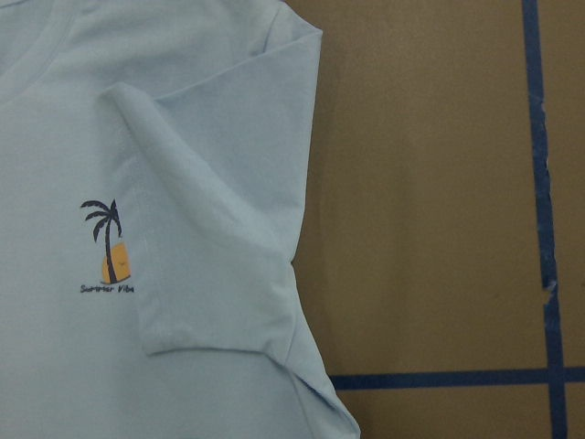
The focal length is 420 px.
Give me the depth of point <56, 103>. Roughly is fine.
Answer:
around 30 cm
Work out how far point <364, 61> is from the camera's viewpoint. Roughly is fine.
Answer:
around 28 cm
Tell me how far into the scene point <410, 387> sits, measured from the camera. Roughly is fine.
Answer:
around 27 cm
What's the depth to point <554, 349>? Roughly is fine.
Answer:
around 27 cm
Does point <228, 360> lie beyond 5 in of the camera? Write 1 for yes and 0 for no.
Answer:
1
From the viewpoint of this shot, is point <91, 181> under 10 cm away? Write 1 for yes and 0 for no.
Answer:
0
